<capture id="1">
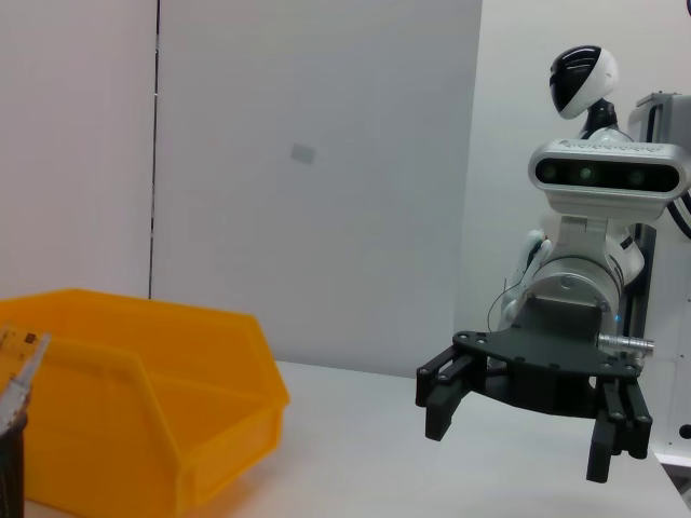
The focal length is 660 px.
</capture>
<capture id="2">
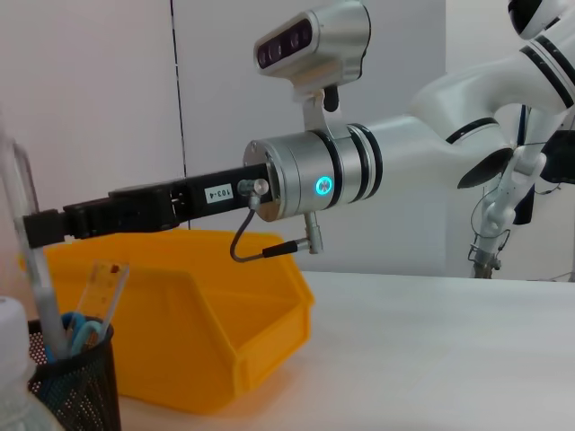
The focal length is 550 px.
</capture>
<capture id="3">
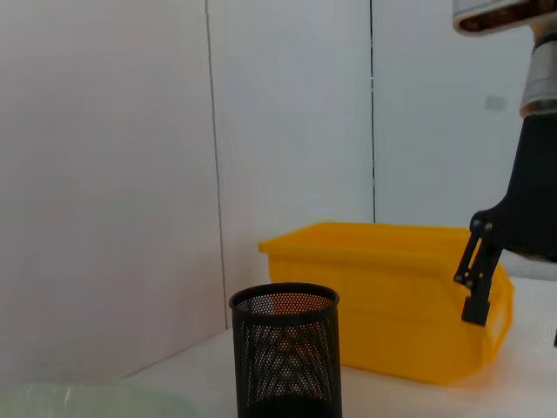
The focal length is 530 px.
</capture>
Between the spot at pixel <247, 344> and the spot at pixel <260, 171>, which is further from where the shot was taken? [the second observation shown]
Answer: spot at pixel <247, 344>
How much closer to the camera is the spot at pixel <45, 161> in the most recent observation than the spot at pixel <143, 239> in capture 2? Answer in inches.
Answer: 4.5
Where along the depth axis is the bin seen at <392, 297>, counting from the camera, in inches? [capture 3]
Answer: 18.2
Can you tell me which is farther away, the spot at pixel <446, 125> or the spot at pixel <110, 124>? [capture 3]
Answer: spot at pixel <446, 125>
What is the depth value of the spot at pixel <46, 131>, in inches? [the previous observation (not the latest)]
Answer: 23.1
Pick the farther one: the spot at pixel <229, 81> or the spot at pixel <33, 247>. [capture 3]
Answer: spot at pixel <229, 81>
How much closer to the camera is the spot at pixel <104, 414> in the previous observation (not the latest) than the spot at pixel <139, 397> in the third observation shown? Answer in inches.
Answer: 1.9
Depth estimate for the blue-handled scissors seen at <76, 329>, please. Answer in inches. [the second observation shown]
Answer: 13.3
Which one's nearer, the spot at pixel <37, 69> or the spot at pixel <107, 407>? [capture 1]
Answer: spot at pixel <107, 407>
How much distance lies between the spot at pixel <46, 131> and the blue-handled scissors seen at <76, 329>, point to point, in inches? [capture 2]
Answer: 12.6
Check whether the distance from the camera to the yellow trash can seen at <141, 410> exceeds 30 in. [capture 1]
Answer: No.
